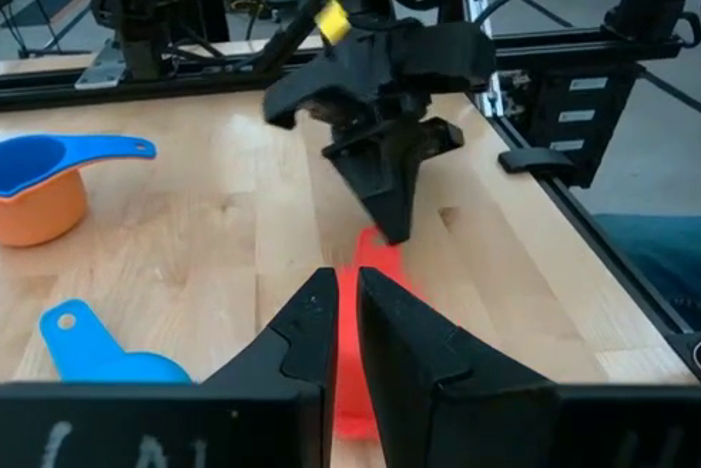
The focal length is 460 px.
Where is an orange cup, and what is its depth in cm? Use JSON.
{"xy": [19, 189], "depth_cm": 31.1}
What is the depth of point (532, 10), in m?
3.166
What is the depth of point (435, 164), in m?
0.403
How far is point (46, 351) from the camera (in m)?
0.273
